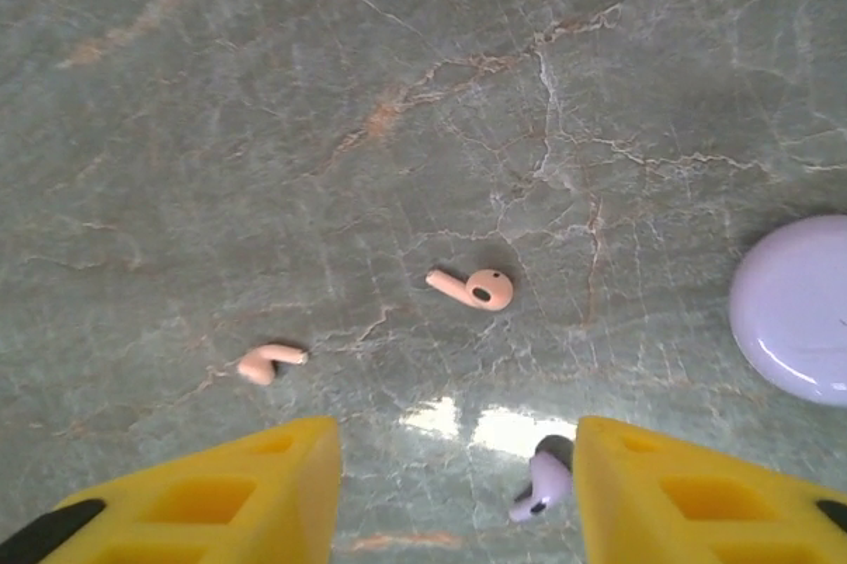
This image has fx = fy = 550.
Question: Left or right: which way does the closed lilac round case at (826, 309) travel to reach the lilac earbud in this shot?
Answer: left

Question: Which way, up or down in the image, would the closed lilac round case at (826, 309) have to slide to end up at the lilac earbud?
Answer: down

